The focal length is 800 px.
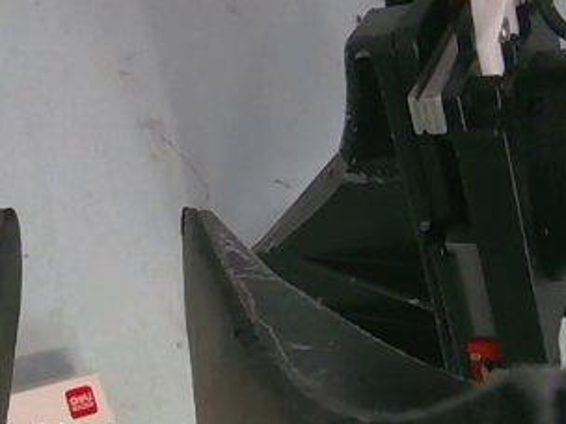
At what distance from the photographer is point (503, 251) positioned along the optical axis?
0.191 metres

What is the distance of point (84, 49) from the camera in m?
0.289

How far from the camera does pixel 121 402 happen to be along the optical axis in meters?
0.260

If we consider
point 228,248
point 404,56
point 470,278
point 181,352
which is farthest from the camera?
point 181,352

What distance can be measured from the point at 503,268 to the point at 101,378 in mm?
131

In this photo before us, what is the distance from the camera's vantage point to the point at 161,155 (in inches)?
11.58

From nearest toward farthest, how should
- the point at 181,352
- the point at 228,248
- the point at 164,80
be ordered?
the point at 228,248
the point at 181,352
the point at 164,80

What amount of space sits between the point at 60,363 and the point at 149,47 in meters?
0.126

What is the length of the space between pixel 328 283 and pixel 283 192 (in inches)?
3.17

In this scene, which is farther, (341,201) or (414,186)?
(341,201)

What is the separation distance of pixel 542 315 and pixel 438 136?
0.047 metres

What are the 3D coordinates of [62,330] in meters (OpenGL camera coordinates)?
(-0.071, -0.039, -0.255)

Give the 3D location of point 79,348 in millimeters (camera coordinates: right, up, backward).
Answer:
(-66, -45, -256)

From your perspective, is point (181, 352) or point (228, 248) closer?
point (228, 248)

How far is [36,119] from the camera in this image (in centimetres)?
27.0

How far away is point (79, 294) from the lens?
10.29 inches

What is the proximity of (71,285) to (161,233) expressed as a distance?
0.129ft

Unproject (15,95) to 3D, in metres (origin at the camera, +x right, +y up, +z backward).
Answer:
(-0.094, 0.040, -0.268)

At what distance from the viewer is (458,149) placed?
0.180 meters

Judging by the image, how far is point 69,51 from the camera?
0.286m

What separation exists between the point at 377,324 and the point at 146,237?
0.086m

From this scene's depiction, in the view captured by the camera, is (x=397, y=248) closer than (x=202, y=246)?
No

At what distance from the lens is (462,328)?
21.2cm
